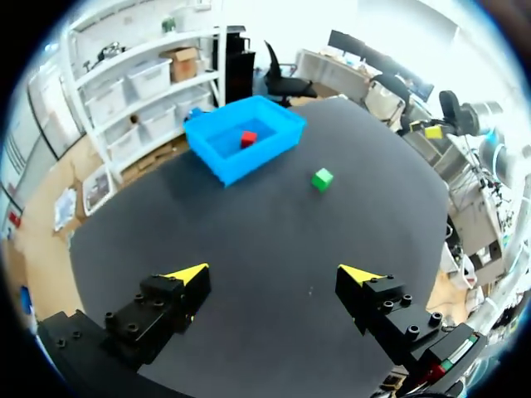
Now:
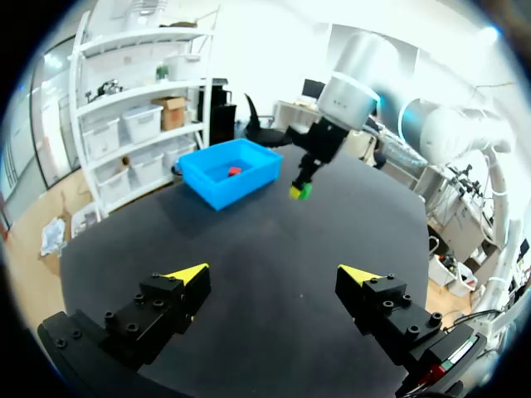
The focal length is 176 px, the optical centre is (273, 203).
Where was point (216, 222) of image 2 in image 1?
[225, 200]
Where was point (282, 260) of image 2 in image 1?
[292, 250]
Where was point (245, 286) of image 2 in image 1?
[251, 278]
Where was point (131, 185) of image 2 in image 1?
[142, 141]
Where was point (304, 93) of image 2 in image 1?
[330, 44]
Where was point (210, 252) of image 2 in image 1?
[217, 238]
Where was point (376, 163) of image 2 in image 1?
[401, 128]
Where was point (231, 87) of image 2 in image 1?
[249, 34]
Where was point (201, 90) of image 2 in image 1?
[214, 39]
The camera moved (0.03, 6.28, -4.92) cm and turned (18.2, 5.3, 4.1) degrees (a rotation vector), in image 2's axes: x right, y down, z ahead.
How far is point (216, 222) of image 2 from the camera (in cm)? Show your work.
In image 1: (225, 200)
Lens distortion: small
With the camera's turn undone = (225, 200) rotated by (-18.2, -5.3, -4.1) degrees = (206, 263)
Shift in y = 263 - 222 = 41 px
Pixels from centre = 263 - 203 = 60 px
Depth = (focal length · move down - pixels from centre · move ahead) / shift = (176 · 6.28 - 60 · (-4.92)) / 41 = (1105.28 - (-295.2)) / 41 = 1400.48 / 41 = 34.2 cm
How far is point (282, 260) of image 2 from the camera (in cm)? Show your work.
In image 1: (292, 250)
Lens distortion: small
With the camera's turn undone = (292, 250) rotated by (-18.2, -5.3, -4.1) degrees = (283, 316)
Shift in y = 316 - 260 = 56 px
Pixels from centre = 316 - 203 = 113 px
Depth = (focal length · move down - pixels from centre · move ahead) / shift = (176 · 6.28 - 113 · (-4.92)) / 56 = (1105.28 - (-555.96)) / 56 = 1661.24 / 56 = 29.7 cm
